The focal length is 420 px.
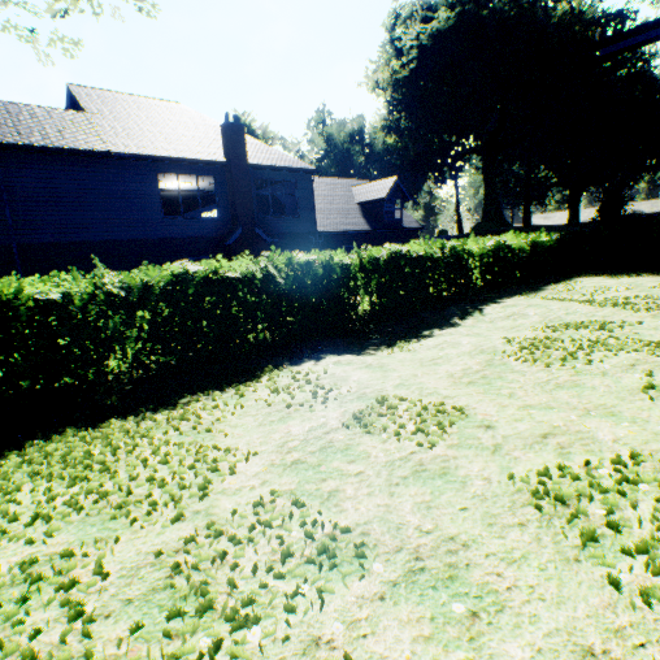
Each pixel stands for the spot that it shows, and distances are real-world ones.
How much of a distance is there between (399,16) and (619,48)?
60.6m

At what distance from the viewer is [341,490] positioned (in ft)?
13.9

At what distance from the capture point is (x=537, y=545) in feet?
10.7

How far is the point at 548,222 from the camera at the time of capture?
7097 cm

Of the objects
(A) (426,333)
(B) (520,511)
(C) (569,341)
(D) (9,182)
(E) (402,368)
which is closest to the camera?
(B) (520,511)

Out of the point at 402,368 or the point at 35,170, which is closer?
the point at 402,368

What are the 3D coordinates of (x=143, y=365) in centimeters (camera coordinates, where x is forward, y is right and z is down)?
(876, -398, 76)

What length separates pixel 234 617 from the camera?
2.81m

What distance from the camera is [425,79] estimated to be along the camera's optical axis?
4873cm

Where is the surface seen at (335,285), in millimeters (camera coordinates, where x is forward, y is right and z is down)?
(12049, 154, -1307)

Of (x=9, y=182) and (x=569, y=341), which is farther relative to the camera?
(x=9, y=182)

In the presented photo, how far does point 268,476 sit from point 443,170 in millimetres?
57390

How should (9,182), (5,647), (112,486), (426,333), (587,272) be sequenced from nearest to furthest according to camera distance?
(5,647), (112,486), (426,333), (9,182), (587,272)

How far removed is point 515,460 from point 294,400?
3491 mm

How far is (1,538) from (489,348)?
8.99 metres

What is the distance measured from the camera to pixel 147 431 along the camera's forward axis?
596cm

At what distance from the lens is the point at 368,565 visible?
3.21 meters

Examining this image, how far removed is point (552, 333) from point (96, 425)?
33.7ft

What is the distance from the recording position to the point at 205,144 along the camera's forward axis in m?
20.2

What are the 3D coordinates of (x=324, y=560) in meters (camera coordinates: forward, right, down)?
(3.30, -0.05, 1.81)

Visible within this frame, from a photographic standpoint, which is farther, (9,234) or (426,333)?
(9,234)

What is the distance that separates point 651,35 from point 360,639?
5.72 m

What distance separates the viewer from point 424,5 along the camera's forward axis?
4580 centimetres
